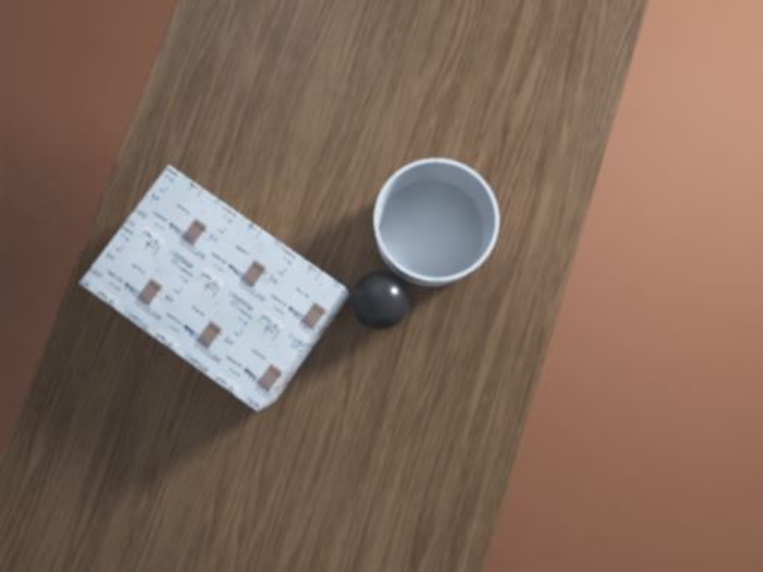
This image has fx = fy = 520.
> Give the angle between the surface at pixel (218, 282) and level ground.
0°
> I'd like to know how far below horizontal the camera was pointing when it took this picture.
84°
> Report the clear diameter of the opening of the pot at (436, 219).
5.0 in
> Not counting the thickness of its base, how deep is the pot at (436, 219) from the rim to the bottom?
2.4 in
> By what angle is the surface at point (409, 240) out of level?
0°
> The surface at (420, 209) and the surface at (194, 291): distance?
10.8 in
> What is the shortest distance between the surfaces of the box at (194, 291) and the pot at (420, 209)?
2.2 in
